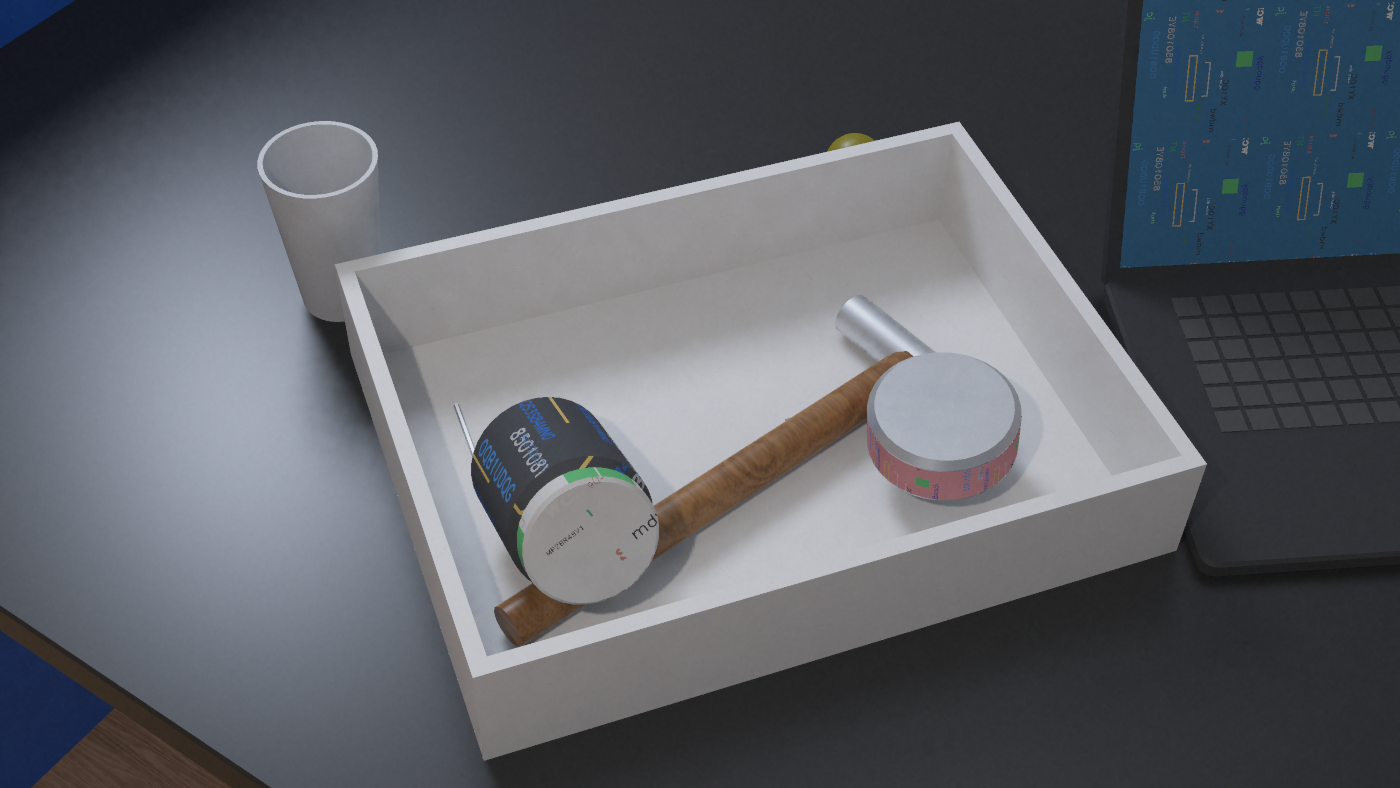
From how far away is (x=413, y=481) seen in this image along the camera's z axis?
0.931 m

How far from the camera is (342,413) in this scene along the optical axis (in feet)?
3.482

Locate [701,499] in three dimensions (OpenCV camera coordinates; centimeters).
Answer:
(0.1, 5.8, 98.8)

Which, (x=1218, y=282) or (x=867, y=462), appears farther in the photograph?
(x=1218, y=282)

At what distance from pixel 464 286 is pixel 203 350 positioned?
167 millimetres

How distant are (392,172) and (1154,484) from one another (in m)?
0.554

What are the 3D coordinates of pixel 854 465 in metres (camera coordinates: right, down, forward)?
(0.089, 0.041, 1.038)

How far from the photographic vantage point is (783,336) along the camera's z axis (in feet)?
3.631

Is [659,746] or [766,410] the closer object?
[659,746]

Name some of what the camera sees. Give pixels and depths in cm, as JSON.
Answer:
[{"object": "can", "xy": [943, 426], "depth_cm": 98.3}, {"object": "cup", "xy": [323, 217], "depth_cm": 103.7}]

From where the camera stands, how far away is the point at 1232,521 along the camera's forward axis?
1004 millimetres

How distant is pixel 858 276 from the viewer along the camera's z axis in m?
1.144

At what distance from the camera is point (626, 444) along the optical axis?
3.430 ft

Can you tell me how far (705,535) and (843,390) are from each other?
12.1 centimetres

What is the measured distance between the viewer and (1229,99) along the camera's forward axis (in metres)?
1.087

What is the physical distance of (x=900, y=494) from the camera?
1.024 m

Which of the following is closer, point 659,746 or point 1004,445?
point 659,746

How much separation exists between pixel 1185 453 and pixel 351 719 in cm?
45.8
